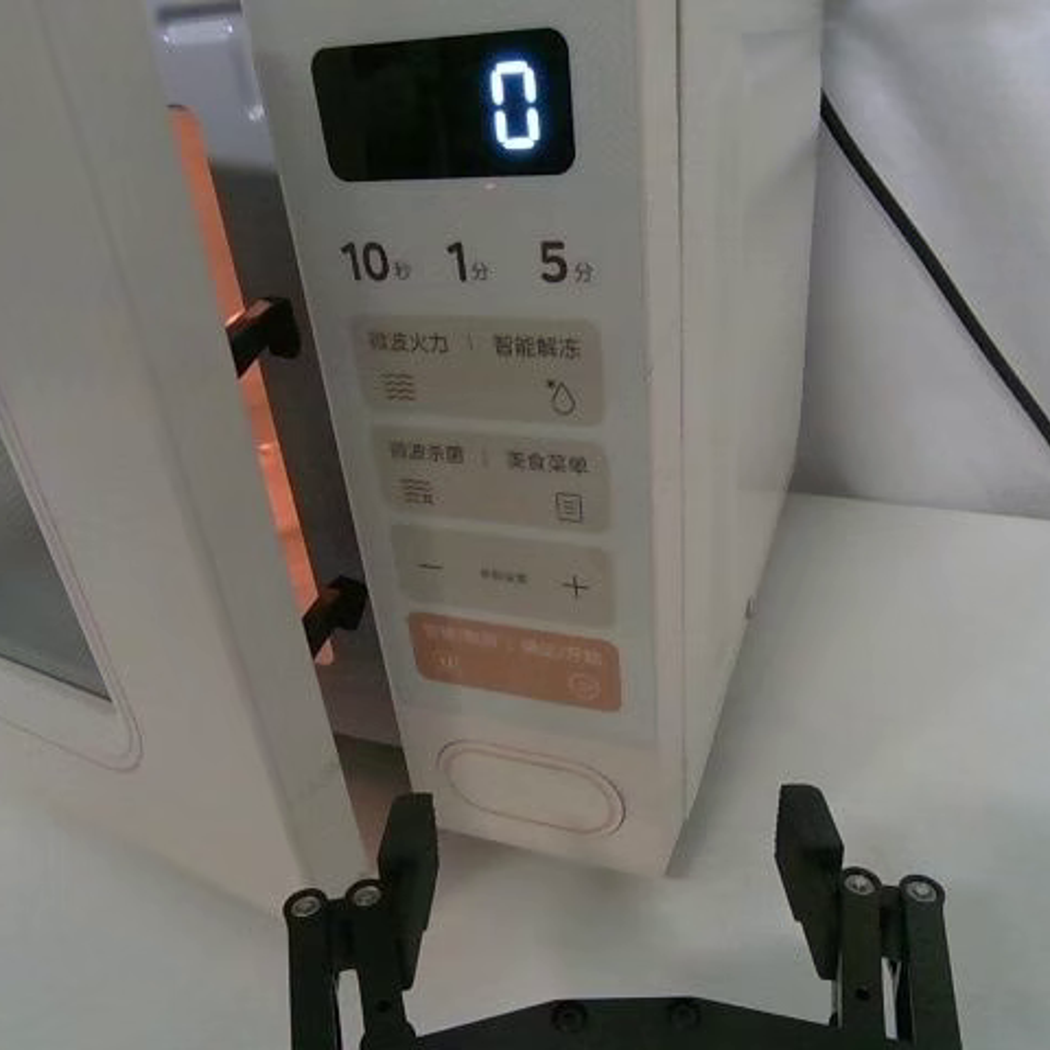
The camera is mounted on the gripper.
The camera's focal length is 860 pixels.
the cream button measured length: 0.06 m
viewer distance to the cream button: 0.25 m
